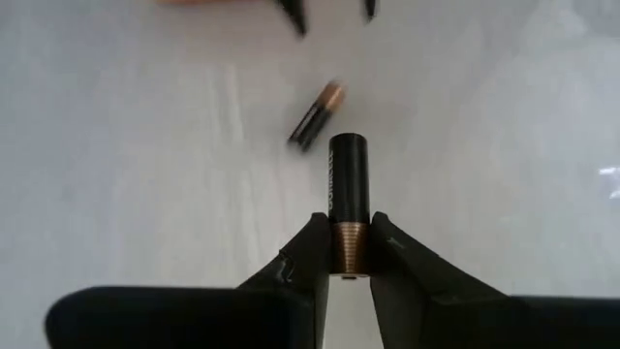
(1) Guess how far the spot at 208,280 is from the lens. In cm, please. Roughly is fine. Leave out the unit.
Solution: 18
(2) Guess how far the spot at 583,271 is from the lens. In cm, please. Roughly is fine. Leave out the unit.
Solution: 16
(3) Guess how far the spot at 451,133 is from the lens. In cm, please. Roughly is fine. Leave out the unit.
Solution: 19
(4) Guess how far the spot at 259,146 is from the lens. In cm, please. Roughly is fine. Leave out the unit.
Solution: 21
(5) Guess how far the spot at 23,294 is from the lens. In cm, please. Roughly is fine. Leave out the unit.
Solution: 20
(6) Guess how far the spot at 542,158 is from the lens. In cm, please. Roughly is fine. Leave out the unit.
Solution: 18
